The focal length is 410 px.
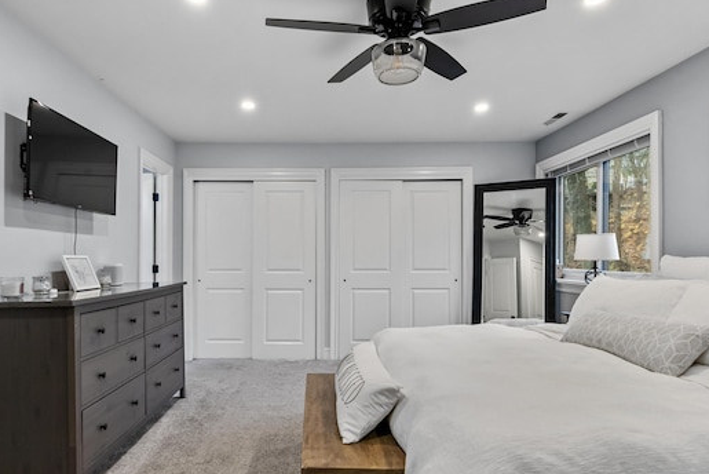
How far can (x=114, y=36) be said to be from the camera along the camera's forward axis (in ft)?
7.81

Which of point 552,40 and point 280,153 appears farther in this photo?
point 280,153

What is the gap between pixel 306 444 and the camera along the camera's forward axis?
1.52 m

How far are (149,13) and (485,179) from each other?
12.1 feet

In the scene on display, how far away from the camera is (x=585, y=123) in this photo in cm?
397

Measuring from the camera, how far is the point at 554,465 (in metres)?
1.06

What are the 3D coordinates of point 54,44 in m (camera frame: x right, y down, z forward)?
(-1.85, -1.18, 2.45)

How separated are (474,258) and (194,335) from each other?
326 cm

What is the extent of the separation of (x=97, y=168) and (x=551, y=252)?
407cm

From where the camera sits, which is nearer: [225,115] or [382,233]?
[225,115]

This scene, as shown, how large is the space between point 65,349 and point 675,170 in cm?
384

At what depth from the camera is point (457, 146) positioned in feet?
15.7

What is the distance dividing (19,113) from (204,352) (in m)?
3.10

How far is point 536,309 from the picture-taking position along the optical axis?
429 centimetres

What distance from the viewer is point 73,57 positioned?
2.61m

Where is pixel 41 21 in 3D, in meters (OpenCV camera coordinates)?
(-1.74, -1.19, 2.21)

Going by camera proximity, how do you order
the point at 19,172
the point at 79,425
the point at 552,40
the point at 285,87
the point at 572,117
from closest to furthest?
the point at 79,425, the point at 19,172, the point at 552,40, the point at 285,87, the point at 572,117

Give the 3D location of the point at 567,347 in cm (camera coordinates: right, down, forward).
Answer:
(106, 56, 211)

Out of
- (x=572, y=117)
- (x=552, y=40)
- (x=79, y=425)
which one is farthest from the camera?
(x=572, y=117)

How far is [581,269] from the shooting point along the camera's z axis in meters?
4.13

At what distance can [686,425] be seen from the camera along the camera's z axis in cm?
120

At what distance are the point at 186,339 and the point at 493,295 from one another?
11.2 ft

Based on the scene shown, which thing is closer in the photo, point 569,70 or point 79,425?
point 79,425
